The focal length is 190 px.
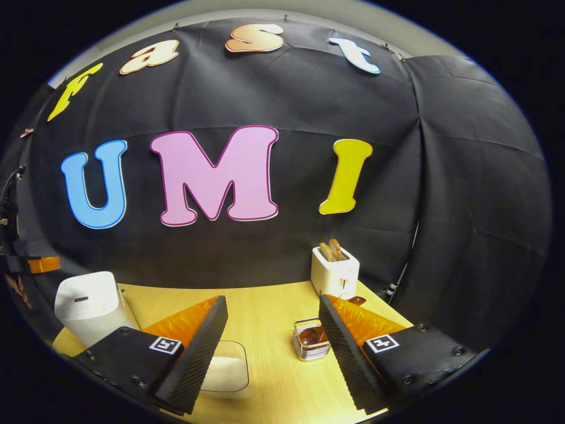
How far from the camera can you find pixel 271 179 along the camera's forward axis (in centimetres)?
55.6

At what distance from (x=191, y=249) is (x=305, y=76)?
0.76 metres

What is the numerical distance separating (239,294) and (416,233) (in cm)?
77.9

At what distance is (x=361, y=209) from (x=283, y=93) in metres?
0.56

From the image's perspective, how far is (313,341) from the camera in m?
0.32

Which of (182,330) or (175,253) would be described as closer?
(182,330)

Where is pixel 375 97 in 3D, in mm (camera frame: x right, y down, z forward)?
(371, -501, 534)

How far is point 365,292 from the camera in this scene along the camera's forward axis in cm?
62.7

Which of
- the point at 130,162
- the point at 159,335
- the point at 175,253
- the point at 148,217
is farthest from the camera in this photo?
the point at 175,253

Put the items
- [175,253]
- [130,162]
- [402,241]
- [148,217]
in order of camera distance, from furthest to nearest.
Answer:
[402,241]
[175,253]
[148,217]
[130,162]

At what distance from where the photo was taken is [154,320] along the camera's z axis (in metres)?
0.41

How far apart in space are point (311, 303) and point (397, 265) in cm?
46.1

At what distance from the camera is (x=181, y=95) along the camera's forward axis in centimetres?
39.1

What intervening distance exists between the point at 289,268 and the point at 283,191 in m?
0.35

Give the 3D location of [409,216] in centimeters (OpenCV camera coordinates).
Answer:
(55.0, 1.7, 67.8)

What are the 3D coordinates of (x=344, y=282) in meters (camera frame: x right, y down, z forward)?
(0.210, 0.264, 0.563)

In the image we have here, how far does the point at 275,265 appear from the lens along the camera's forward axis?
2.240ft

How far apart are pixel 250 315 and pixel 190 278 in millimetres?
275

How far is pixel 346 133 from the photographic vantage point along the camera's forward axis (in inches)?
22.27

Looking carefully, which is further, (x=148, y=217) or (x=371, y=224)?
(x=371, y=224)

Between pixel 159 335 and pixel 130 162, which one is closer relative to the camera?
pixel 159 335

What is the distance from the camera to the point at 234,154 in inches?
19.44

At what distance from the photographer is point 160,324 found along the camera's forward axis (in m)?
0.08
